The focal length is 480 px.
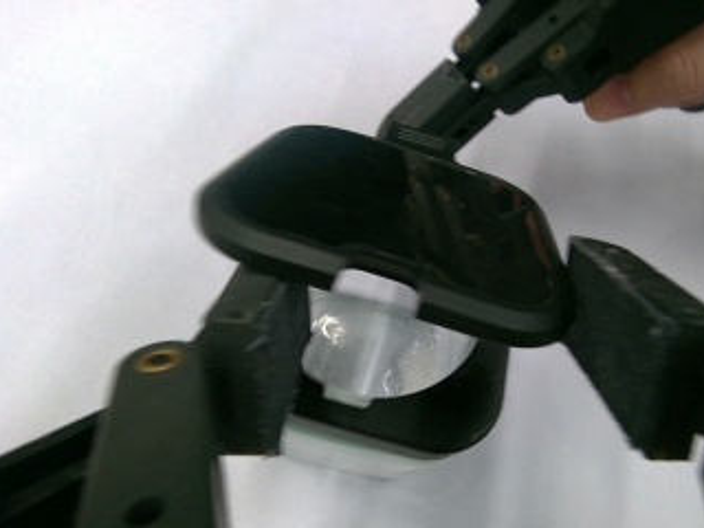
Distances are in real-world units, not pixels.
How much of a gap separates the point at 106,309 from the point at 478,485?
0.165 m

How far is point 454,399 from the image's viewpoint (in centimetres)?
11.3

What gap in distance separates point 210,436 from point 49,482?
0.026 m

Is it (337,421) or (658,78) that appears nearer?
(337,421)

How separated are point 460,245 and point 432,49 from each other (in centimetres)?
24.0

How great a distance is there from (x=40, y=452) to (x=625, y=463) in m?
0.204

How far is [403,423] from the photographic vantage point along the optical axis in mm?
110

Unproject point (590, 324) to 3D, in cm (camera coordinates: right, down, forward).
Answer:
(4.6, 1.2, 8.9)

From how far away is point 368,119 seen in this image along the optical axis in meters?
0.264

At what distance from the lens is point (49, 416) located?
183 mm

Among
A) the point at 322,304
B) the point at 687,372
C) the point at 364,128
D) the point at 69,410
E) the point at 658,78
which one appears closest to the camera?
the point at 687,372

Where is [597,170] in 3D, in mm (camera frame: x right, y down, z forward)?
(139, -53, 259)

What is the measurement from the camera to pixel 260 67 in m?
0.275

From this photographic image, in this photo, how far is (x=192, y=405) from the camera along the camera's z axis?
0.062 meters

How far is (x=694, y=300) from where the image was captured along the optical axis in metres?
0.072

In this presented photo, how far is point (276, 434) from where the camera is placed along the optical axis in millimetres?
82

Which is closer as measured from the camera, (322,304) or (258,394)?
(258,394)
